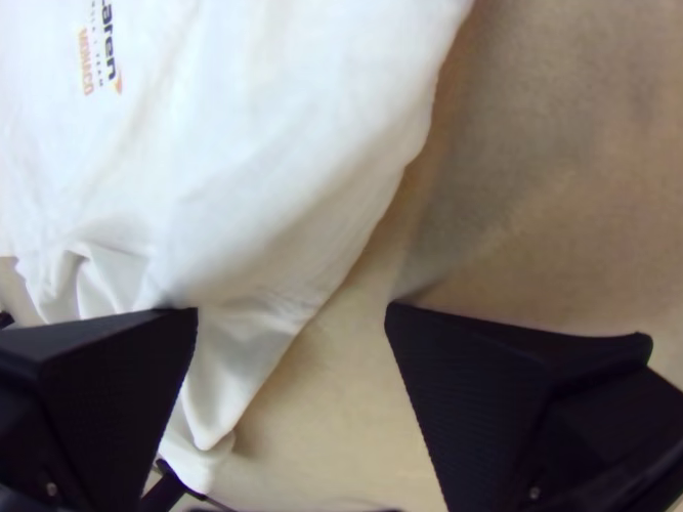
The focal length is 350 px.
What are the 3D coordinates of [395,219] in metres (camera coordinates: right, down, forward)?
(0.016, -0.011, 0.105)

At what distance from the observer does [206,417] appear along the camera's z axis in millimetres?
136

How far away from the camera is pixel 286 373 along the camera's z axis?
149mm

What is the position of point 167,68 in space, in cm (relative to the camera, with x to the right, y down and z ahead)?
(-6.5, -7.1, 10.7)

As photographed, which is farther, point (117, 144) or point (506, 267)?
point (117, 144)

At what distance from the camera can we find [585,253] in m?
0.089

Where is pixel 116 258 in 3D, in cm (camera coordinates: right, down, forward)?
(-9.7, 0.3, 13.1)

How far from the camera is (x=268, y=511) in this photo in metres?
0.233

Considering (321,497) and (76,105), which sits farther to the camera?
(321,497)

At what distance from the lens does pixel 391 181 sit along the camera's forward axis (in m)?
0.096

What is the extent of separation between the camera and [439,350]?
82 millimetres

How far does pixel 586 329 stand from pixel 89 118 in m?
0.230

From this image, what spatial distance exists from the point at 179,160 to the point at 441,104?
8.8 centimetres

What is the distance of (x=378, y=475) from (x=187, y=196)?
0.539 ft

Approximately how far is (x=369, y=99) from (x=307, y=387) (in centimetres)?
11.9

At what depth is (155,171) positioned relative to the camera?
119mm

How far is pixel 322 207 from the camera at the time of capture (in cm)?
9.6

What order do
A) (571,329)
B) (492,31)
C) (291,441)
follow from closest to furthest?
(492,31) < (571,329) < (291,441)

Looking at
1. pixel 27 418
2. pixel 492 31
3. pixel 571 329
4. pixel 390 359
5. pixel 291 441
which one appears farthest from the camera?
pixel 291 441

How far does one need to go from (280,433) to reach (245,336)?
0.084 metres

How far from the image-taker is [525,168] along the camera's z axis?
3.42 inches

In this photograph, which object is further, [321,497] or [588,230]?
[321,497]
